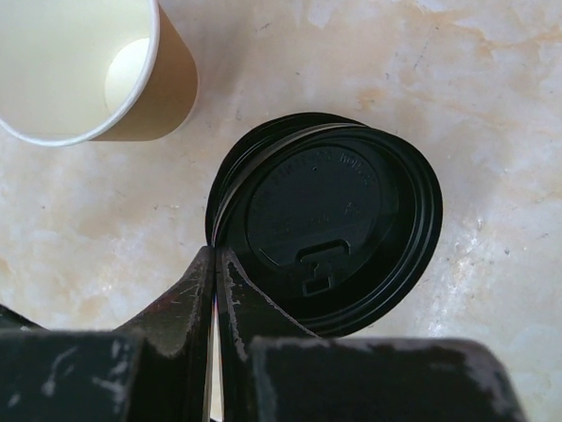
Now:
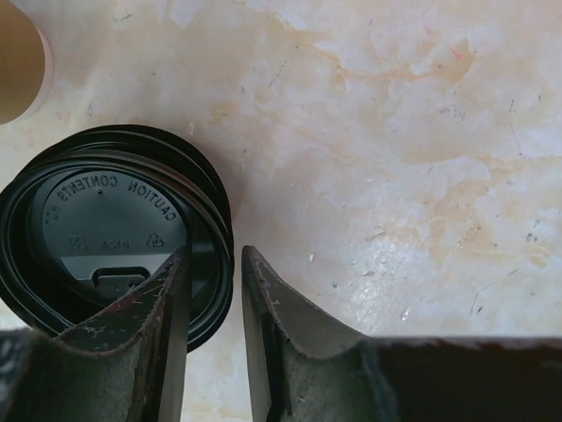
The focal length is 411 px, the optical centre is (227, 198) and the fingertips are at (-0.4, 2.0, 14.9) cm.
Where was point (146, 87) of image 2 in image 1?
[291, 86]
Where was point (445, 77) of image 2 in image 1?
out of view
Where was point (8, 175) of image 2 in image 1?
[165, 185]
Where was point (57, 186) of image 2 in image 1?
[271, 172]
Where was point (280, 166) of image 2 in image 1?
[434, 141]
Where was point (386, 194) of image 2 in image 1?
[550, 154]
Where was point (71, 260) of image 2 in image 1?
[272, 248]
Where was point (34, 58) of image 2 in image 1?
[192, 73]
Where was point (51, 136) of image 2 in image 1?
[202, 144]
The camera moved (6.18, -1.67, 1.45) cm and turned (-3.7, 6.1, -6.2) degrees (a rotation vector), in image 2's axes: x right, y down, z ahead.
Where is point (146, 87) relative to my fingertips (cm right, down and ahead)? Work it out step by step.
Match in image 1: (291, 86)
Lens distortion: small
Without the rotation = (291, 86) rotated by (3.7, -6.1, 6.2) degrees = (261, 64)
Parallax in x = 261 - 146 = 115 px
Pixels from centre = 261 - 227 = 34 px
Depth = (focal length · move right - pixels from centre · move ahead) / parallax = (411 · 6.18 - 34 · 1.45) / 115 = (2539.98 - 49.3) / 115 = 2490.68 / 115 = 21.7 cm
Right of the camera = (x - centre x) · depth / focal length = (146 - 227) · 21.7 / 411 = -4.3 cm
Down from the camera = (y - centre y) · depth / focal length = (87 - 198) · 21.7 / 411 = -5.9 cm
Offset = (right, down, depth) - fingertips = (-4.3, -5.9, 21.7) - (-0.4, 2.0, 14.9) = (-3.9, -7.9, 6.8) cm
Between the fingers? no
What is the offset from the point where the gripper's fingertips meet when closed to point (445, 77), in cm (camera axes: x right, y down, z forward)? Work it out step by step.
Match in image 1: out of view, so can't triangulate
Depth ≈ 19.1 cm
Right of the camera = (x - centre x) · depth / focal length = (445 - 227) · 19.1 / 411 = 10.1 cm
Down from the camera = (y - centre y) · depth / focal length = (77 - 198) · 19.1 / 411 = -5.6 cm
Offset = (right, down, depth) - fingertips = (10.1, -5.6, 19.1) - (-0.4, 2.0, 14.9) = (10.5, -7.6, 4.2) cm
Between the fingers? no
